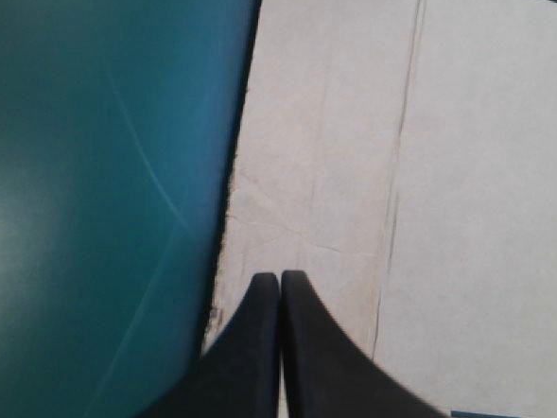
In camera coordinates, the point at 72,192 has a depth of twenty-five centimetres.
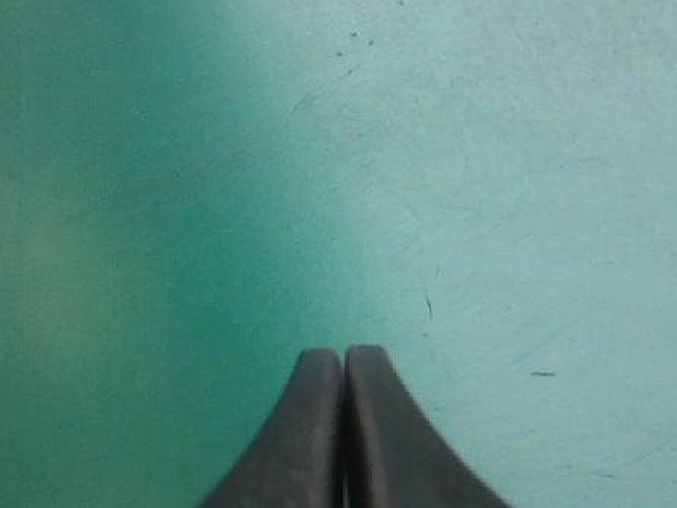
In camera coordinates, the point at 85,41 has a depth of thirty-nine centimetres.
